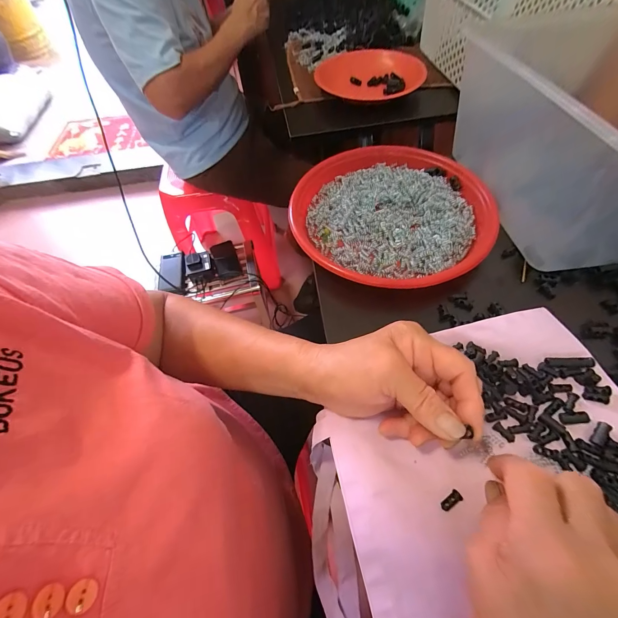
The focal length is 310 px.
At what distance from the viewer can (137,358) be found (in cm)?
21.8

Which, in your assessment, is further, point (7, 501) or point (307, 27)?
point (307, 27)

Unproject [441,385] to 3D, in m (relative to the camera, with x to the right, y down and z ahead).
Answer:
(0.102, 0.059, 0.235)

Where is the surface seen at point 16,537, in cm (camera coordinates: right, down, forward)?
(-12.5, 9.8, 13.1)

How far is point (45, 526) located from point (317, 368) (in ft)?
0.548

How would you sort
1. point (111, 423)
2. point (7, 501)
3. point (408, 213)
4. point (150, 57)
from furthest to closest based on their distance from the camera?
point (150, 57) → point (408, 213) → point (111, 423) → point (7, 501)

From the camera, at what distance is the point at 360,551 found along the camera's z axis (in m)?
0.214

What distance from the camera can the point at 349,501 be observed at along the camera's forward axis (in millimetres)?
227

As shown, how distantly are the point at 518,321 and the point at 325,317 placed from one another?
7.45 inches

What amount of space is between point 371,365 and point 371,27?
745 mm

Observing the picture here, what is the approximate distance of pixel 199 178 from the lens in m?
0.844

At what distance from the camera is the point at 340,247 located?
36.1 cm

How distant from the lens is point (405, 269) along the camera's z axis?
1.116 ft

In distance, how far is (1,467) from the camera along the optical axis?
0.449 ft

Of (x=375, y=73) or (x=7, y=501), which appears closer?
(x=7, y=501)

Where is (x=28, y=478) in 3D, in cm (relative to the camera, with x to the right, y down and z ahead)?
(-13.1, 7.9, 14.2)

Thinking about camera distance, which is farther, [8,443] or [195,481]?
[195,481]

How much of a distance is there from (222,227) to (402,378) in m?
1.443

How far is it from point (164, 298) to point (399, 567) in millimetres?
327

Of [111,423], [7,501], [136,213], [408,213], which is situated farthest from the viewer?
[136,213]

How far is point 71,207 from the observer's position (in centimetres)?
165.1

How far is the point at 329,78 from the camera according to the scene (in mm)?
560

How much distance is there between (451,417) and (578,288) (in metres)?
0.244
